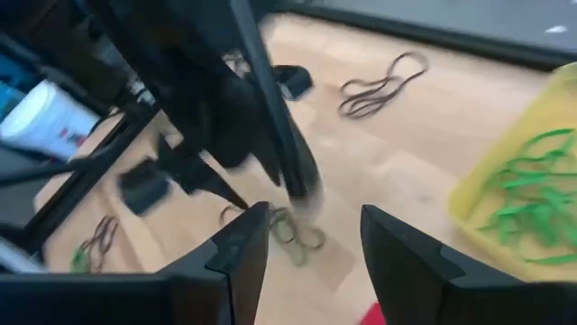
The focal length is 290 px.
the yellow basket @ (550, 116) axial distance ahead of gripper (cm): 20.7
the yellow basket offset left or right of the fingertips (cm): right: 26.3
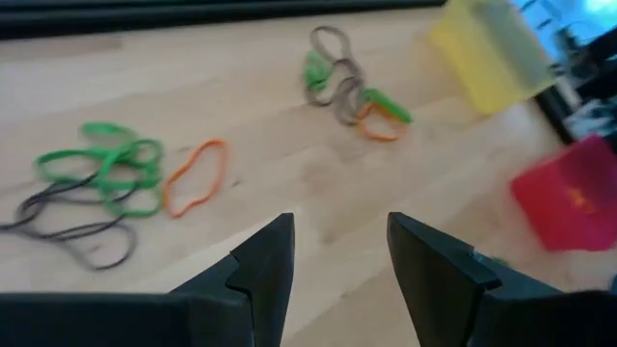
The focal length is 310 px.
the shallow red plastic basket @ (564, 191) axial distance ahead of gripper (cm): 26.4
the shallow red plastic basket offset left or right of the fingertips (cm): right: 30.7
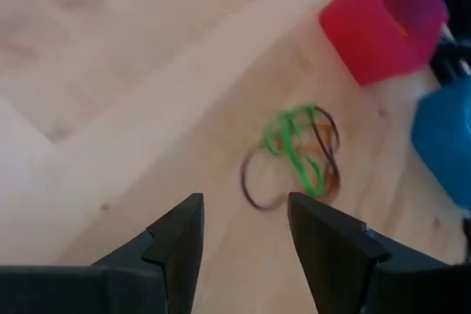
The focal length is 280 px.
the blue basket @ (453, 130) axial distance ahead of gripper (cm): 25.2
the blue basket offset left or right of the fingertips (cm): right: 28.8
